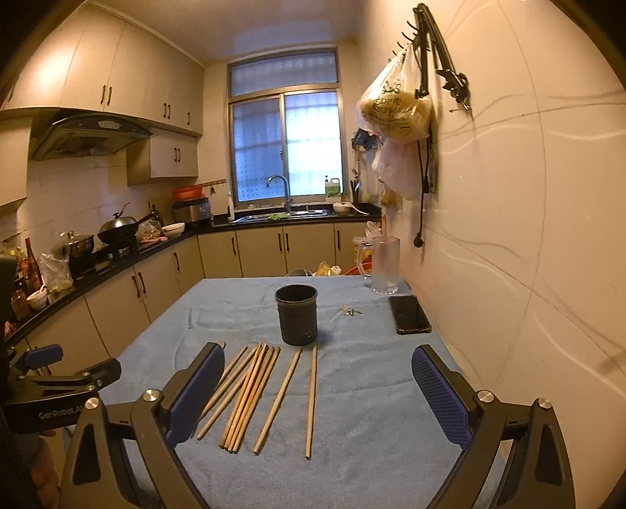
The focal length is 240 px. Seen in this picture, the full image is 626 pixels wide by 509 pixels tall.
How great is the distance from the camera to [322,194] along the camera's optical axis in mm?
2202

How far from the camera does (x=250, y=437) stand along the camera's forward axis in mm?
261

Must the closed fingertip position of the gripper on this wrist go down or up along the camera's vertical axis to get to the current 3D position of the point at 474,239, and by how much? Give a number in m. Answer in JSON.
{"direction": "up", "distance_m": 0.125}

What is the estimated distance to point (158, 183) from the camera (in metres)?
1.79

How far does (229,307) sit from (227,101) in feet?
7.66

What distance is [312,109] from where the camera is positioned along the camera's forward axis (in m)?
1.94

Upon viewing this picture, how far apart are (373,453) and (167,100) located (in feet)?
7.53

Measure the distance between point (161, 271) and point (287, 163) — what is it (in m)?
1.52

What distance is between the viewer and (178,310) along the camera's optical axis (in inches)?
23.67

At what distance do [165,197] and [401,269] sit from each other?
2179mm

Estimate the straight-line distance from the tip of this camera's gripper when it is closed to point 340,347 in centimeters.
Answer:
33.7

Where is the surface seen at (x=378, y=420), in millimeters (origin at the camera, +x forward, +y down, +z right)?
(282, 198, 85)

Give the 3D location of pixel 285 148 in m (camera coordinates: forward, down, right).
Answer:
(2.078, -1.229, -0.302)

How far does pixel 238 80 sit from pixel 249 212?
5.007 ft

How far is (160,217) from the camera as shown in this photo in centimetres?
173.4

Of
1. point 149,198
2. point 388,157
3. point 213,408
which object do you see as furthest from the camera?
point 149,198

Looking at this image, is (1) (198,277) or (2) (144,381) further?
(1) (198,277)

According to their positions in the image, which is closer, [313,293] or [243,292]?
[313,293]

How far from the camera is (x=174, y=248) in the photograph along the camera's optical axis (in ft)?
4.77

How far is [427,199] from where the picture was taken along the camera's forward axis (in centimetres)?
74.8

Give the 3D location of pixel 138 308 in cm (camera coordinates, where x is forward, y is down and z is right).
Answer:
(107.7, 17.9, -100.6)

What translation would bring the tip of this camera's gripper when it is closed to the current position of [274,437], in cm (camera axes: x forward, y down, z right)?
(13.3, 17.5, -5.6)

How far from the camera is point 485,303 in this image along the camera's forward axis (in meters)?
0.44

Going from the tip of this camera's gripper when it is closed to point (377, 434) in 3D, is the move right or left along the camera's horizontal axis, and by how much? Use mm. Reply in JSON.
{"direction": "right", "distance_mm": 79}

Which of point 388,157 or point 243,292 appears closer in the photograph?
point 243,292

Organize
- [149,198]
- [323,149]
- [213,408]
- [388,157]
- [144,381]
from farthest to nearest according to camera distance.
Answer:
1. [323,149]
2. [149,198]
3. [388,157]
4. [144,381]
5. [213,408]

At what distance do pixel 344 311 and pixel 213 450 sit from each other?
0.43 meters
